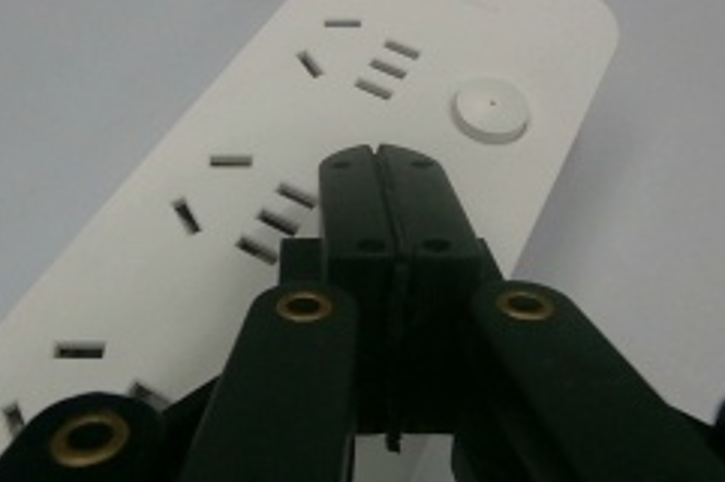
Input: so where's the power strip relative to the camera? x, y, z please, in inches, axes x right, y down, z forward.
Output: [0.9, -1.6, 5.4]
Input: Measured from the camera, what are the coordinates of the round button along x right, y down, z forward? Please use inches.
Output: [1.2, -1.0, 5.0]
